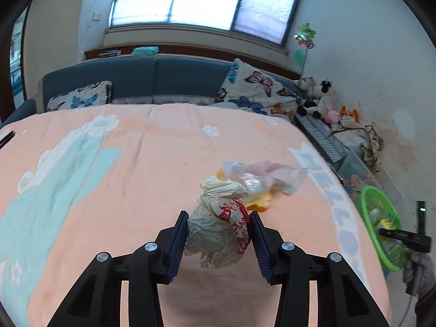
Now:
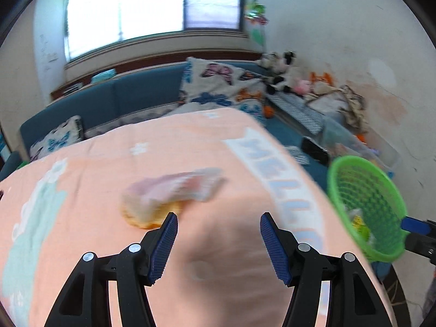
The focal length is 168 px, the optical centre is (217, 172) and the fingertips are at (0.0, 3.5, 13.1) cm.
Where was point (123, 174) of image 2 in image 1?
[200, 150]
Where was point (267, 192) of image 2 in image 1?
[325, 198]
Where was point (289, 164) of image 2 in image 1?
[334, 181]
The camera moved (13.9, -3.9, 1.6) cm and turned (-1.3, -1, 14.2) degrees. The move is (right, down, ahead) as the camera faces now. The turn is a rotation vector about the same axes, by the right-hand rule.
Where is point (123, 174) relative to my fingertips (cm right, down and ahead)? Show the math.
Match in image 1: (200, 150)
Lens distortion: too large to triangulate
Estimated depth ≈ 27.2 cm
Right of the camera ≈ -17.2 cm
Down from the camera ≈ 0.4 cm
Offset = (right, down, depth) - fingertips = (-17.2, 0.4, 27.2) - (0.0, 3.5, 13.1) = (-17.2, -3.1, 14.1) cm
Would the fingertips close on that exact spot? no
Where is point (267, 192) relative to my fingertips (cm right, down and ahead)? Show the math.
Match in image 1: (325, 198)
Lens distortion: too large to triangulate
Estimated depth ≈ 25.5 cm
Right of the camera ≈ 7.8 cm
Down from the camera ≈ 3.1 cm
Offset = (right, down, depth) - fingertips = (7.8, 3.1, 25.5) - (0.0, 3.5, 13.1) = (7.8, -0.4, 12.4) cm
Would the fingertips close on that exact spot? no
